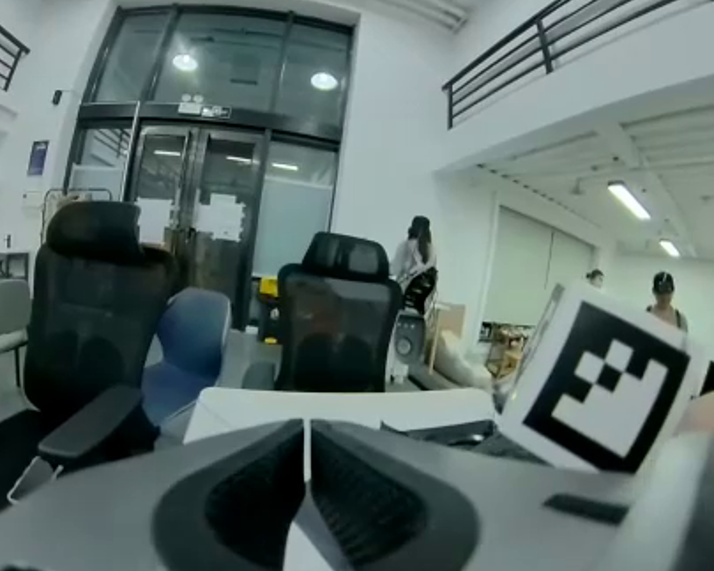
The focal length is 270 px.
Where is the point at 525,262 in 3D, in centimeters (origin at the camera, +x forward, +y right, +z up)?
(411.9, 275.3, 37.3)

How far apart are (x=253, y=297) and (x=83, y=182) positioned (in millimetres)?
2678

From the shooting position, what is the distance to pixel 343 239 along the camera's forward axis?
1.065 metres

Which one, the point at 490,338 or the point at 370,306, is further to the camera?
the point at 490,338

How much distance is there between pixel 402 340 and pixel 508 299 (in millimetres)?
2603

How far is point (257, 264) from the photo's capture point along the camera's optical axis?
301.4cm

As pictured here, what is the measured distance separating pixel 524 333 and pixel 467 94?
3446 mm

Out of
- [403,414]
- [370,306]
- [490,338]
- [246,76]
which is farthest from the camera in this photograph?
[490,338]

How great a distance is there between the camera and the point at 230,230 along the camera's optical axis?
2.850m

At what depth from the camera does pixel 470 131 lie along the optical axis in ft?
9.051

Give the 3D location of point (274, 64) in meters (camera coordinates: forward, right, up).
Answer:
(2.787, -0.947, 2.907)

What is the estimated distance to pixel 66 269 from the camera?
0.505 m

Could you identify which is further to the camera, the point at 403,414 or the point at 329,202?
the point at 329,202

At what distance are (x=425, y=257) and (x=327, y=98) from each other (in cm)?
248.6

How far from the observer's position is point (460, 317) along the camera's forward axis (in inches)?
144.88

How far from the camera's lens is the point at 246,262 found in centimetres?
291.8

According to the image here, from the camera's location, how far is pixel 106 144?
2.204 meters

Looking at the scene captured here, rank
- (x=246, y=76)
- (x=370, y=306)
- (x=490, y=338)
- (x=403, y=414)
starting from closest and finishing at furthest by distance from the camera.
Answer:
1. (x=403, y=414)
2. (x=370, y=306)
3. (x=246, y=76)
4. (x=490, y=338)

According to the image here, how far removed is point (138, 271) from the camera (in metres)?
0.582

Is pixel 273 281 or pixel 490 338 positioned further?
pixel 490 338

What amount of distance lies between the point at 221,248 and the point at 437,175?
2869 millimetres

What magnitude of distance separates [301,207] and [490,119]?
2.329 metres

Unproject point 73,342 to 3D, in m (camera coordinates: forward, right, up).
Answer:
(0.481, -0.780, -0.160)
